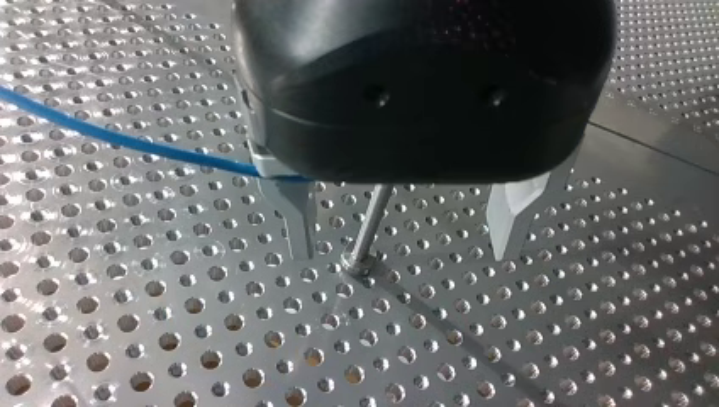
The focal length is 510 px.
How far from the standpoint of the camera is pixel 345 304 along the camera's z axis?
10.00 inches

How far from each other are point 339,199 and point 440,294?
0.080 m

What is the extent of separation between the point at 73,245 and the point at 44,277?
0.065 ft

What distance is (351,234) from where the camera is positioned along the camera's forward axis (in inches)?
11.17

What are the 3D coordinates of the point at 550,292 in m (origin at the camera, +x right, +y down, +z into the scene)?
(0.104, 0.041, 0.289)

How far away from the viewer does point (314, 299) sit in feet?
0.841

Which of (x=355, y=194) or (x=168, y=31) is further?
(x=168, y=31)

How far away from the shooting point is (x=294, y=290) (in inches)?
9.95

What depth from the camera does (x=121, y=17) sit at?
0.366 m

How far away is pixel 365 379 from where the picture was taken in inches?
9.08

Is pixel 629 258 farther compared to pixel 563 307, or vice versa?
pixel 629 258

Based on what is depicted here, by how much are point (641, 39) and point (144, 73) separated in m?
0.486

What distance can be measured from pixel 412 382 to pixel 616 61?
408 millimetres

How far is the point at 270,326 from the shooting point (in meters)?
0.237

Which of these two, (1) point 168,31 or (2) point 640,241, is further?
(1) point 168,31

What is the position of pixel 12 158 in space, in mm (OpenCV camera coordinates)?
(-181, -31, 265)

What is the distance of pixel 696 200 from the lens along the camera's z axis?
379 millimetres

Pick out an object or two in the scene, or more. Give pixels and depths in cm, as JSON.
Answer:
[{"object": "post", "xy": [370, 223], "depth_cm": 24.5}, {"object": "perforated table", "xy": [143, 331], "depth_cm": 22.2}]
